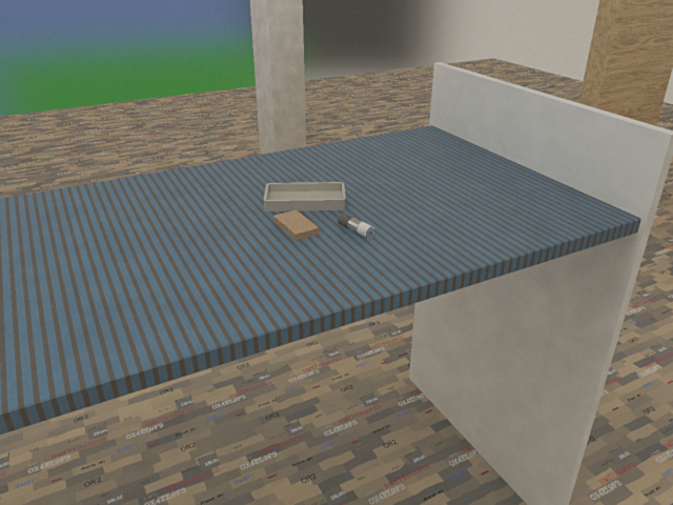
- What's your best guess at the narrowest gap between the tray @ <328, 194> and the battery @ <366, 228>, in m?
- 0.050m.
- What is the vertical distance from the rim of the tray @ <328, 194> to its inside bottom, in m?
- 0.016m.
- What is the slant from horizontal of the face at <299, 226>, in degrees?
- 1 degree.
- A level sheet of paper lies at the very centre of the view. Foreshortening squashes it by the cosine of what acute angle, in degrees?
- 61 degrees.
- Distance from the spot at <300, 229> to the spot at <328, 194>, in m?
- 0.175m.
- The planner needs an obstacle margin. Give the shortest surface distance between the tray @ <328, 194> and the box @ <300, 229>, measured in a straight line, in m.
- 0.024m.
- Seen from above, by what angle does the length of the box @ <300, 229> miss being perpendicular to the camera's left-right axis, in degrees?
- 31 degrees.
